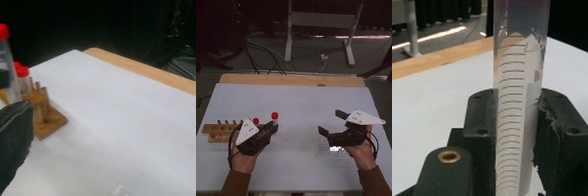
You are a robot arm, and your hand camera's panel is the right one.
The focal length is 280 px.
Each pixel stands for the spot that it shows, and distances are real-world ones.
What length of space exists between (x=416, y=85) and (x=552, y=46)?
0.319 meters

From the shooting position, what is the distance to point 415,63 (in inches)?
21.58

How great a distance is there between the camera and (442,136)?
1.125 ft

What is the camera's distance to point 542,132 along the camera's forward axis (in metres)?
0.083

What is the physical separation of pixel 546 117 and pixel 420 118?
31.0cm

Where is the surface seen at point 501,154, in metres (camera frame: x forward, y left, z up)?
(0.094, -0.004, -0.019)

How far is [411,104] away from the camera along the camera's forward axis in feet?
1.304

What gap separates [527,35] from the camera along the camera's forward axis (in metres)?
0.074

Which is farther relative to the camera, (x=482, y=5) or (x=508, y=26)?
(x=482, y=5)

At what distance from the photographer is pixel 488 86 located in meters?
0.454

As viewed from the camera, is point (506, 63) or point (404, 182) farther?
point (404, 182)

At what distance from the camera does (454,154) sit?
0.067 metres

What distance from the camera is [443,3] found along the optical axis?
2415mm

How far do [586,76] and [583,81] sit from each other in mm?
21

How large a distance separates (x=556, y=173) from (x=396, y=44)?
2184 millimetres

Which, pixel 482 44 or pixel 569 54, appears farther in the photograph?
pixel 482 44

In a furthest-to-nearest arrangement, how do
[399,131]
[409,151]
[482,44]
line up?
1. [482,44]
2. [399,131]
3. [409,151]

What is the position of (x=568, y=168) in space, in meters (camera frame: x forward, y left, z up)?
(0.070, -0.020, -0.018)

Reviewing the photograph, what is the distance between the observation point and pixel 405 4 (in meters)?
1.730

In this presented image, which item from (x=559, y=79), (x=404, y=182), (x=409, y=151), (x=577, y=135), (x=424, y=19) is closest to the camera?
(x=577, y=135)

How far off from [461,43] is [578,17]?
1183 millimetres

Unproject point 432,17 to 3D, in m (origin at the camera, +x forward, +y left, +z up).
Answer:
(2.404, 0.496, 0.693)

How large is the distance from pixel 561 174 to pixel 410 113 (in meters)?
0.332
